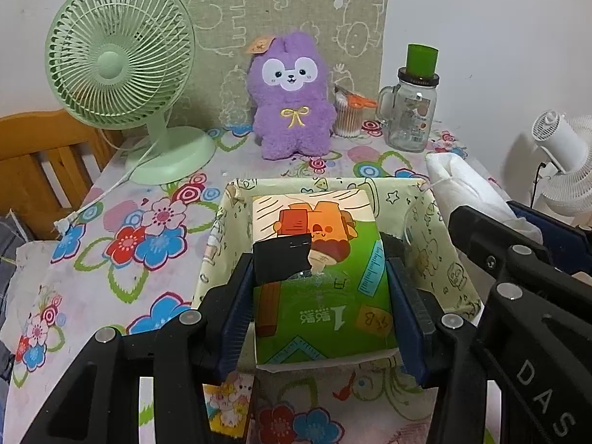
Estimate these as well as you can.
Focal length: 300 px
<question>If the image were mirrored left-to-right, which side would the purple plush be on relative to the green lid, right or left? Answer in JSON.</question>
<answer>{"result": "right"}</answer>
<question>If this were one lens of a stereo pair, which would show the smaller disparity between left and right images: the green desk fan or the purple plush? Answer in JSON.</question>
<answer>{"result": "the purple plush"}</answer>
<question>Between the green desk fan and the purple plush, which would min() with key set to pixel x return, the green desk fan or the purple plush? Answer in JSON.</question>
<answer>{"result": "the green desk fan"}</answer>
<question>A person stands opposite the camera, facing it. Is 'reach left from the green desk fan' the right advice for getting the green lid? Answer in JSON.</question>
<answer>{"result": "yes"}</answer>
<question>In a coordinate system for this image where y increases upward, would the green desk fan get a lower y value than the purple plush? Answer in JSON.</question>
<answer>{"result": "no"}</answer>
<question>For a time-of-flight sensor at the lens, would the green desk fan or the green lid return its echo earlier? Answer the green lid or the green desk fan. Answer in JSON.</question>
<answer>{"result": "the green desk fan"}</answer>
